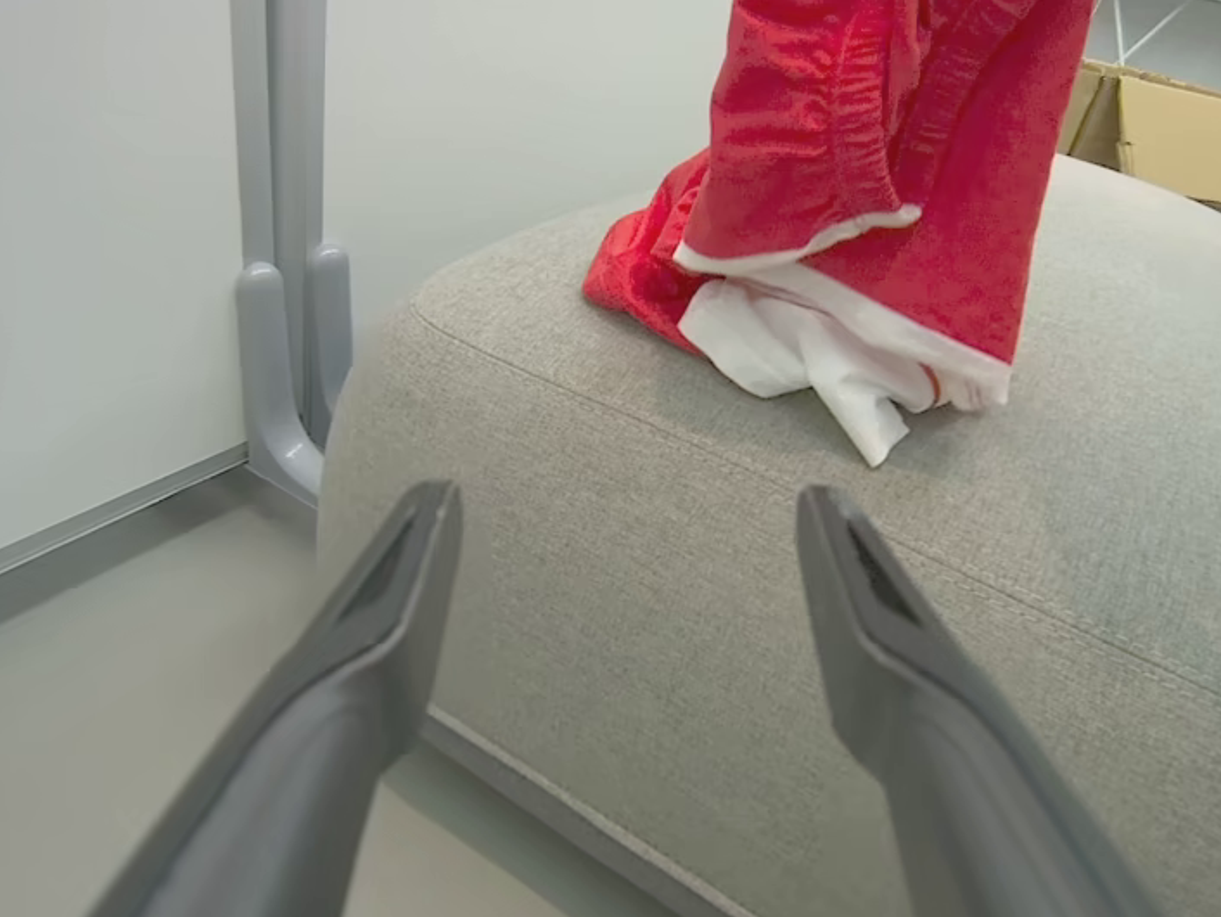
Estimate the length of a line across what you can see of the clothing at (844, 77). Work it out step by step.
Physical size ≈ 12.9 cm
Edges: (730, 16), (1047, 185)
Size in pixels = √((1047 − 730)² + (185 − 16)²) = 359 px
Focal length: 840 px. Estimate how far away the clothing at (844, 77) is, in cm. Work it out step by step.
Distance from the camera = focal length × physical size ÷ size in pixels = 840 × 12.9 ÷ 359 = 30.2 cm
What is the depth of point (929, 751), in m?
0.071
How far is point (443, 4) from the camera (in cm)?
69.8
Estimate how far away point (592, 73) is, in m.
0.914
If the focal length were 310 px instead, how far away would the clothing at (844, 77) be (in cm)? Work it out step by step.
Distance from the camera = focal length × physical size ÷ size in pixels = 310 × 12.9 ÷ 359 = 11.1 cm
